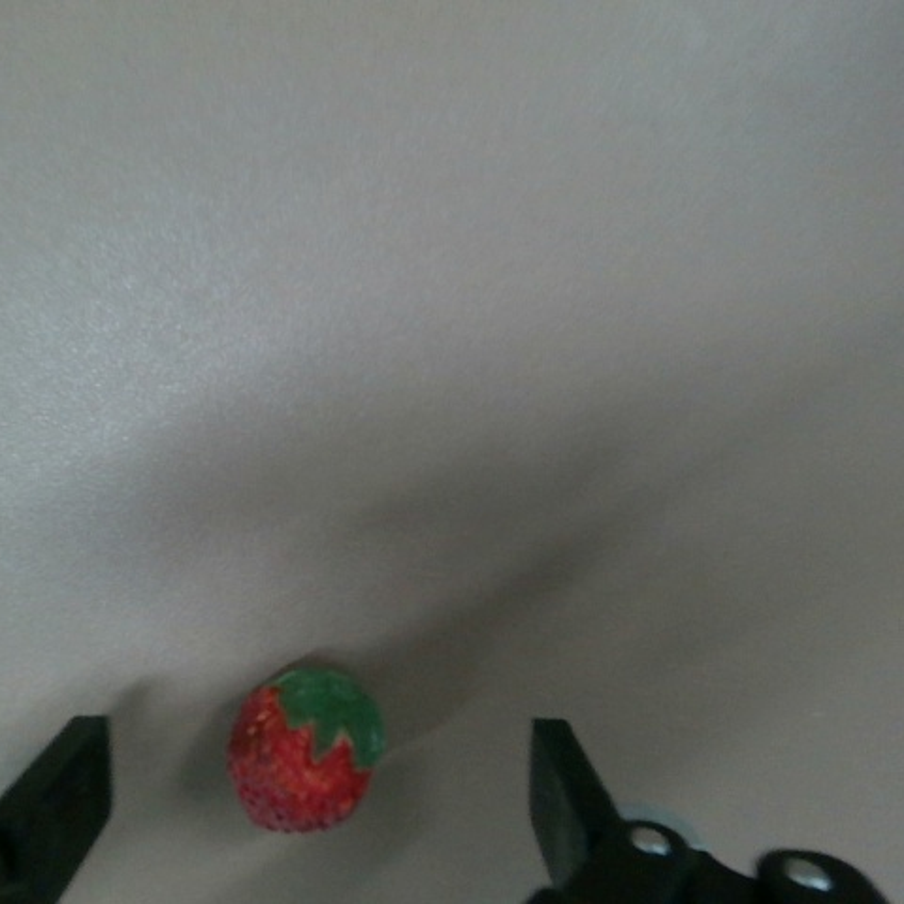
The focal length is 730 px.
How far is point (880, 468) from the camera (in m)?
0.186
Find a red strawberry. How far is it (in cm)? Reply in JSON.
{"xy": [306, 748], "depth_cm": 15.2}
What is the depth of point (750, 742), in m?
0.185
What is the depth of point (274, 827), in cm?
15.6
